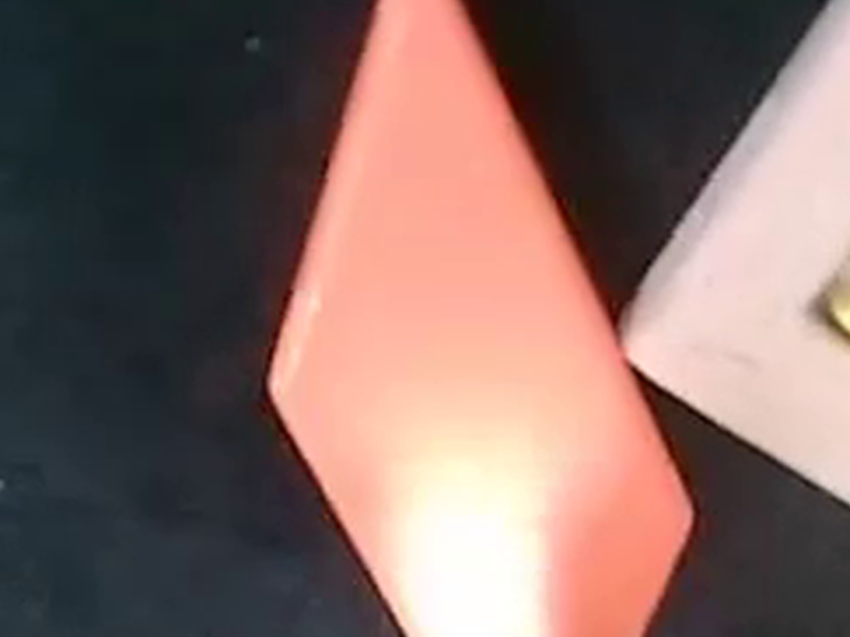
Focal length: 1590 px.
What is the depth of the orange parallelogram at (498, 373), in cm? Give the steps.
Physical size ≈ 2.6 cm
Edges: (307, 462), (609, 323)
Apparent size = √((609 − 307)² + (462 − 323)²) = 332 px
Distance = focal length × physical size ÷ apparent size = 1590 × 2.6 ÷ 332 = 12.5 cm
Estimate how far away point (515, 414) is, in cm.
12.3
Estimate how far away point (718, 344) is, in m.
0.121
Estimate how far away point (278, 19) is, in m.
0.115
